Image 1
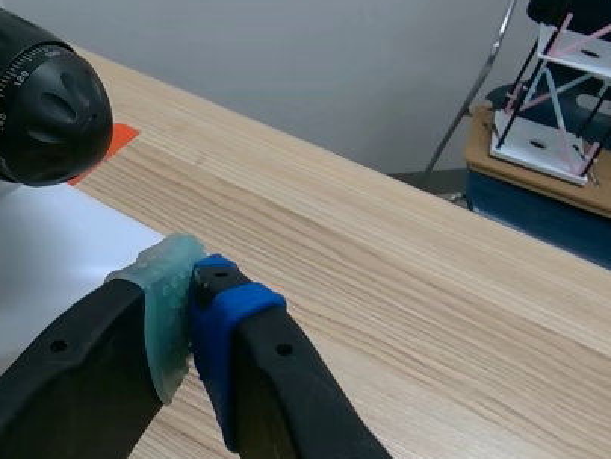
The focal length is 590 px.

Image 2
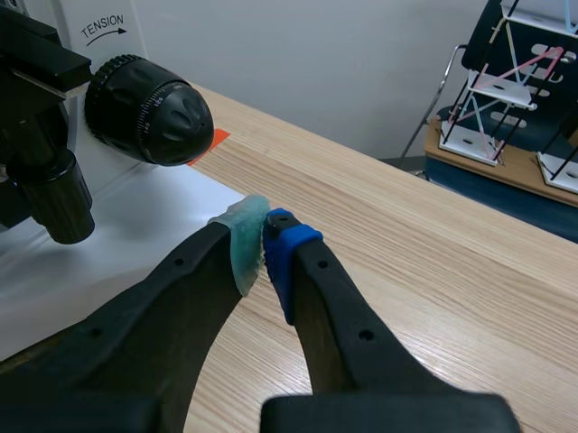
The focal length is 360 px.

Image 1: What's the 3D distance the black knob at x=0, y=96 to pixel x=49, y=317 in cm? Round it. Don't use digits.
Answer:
nine centimetres
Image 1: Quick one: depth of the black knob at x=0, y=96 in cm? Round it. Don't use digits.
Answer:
seventeen centimetres
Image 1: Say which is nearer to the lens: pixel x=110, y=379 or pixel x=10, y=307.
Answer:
pixel x=110, y=379
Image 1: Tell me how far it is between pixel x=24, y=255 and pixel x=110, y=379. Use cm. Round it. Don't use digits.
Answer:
sixteen centimetres
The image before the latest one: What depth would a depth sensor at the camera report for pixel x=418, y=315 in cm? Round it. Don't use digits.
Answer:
thirty-four centimetres
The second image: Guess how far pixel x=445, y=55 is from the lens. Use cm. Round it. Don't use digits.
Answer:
one hundred eleven centimetres
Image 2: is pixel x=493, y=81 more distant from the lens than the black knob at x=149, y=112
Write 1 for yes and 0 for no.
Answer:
1
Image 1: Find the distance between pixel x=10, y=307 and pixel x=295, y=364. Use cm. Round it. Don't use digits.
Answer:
eighteen centimetres
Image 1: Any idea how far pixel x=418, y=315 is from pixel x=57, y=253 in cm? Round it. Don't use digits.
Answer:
twenty centimetres
